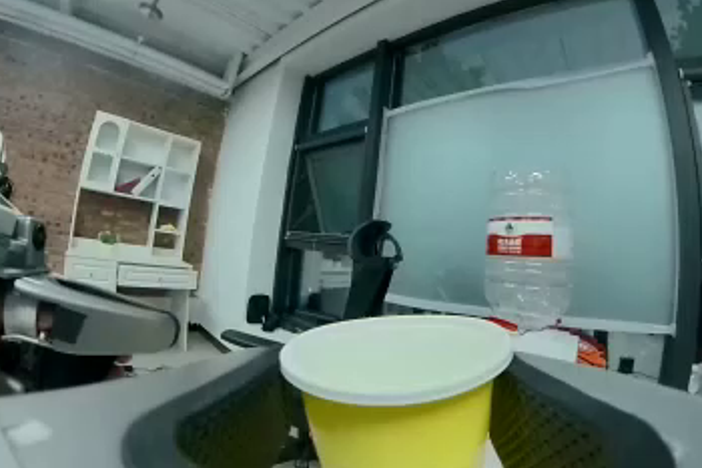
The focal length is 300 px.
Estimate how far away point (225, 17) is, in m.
2.054
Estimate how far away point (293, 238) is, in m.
2.268
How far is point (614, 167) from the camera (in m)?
1.146
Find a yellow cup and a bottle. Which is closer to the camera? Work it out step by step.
Yellow cup: pixel (382, 452), depth ≈ 6.8 cm
Bottle: pixel (530, 231), depth ≈ 69.4 cm
Compare the depths: 6.8 < 69.4
Answer: yellow cup
